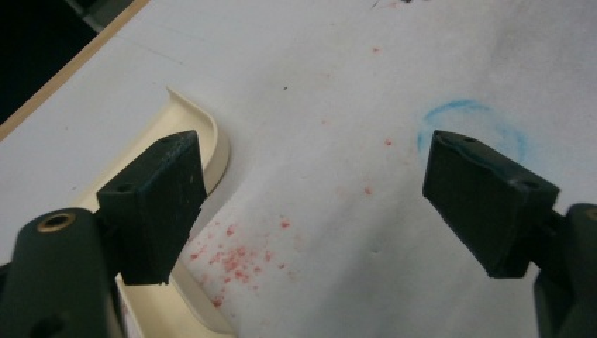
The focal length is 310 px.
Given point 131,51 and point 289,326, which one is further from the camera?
point 131,51

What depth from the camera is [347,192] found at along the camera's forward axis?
15.6cm

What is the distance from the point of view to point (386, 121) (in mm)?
168

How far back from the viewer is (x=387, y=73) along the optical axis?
0.604 ft

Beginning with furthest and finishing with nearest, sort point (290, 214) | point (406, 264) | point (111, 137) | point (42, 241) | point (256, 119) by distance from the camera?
1. point (111, 137)
2. point (256, 119)
3. point (290, 214)
4. point (406, 264)
5. point (42, 241)

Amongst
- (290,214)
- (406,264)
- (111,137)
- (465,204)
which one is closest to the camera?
(465,204)

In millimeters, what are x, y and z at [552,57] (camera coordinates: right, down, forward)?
(127, -56, 152)

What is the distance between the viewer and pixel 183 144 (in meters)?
0.098

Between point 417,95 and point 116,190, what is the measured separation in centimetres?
15.3

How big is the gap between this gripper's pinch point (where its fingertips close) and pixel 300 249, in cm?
6.1

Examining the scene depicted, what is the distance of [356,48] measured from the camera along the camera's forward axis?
0.669 ft

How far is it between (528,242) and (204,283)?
0.142 meters

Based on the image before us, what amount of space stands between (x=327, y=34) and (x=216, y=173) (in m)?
0.129

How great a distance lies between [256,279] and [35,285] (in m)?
0.106

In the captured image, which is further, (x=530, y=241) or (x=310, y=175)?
(x=310, y=175)

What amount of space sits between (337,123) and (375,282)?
9.0cm

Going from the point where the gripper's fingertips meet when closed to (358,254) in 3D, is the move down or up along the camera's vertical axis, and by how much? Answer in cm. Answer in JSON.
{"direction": "down", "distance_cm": 4.3}

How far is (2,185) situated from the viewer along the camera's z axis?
278 millimetres

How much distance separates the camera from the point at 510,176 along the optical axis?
7.3 centimetres

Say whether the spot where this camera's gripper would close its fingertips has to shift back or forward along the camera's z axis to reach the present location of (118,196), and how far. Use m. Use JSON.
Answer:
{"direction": "back", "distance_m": 0.037}

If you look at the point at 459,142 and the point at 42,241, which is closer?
the point at 42,241

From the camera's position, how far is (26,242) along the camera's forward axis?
0.064 m

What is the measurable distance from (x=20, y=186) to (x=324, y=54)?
0.284 m

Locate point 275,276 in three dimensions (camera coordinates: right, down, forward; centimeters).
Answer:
(-1.1, 5.2, 14.8)

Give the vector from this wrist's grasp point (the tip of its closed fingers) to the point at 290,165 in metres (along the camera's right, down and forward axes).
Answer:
(-0.009, 0.002, 0.069)

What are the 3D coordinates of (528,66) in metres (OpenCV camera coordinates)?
(0.117, -0.052, 0.154)

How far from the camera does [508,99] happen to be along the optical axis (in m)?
0.150
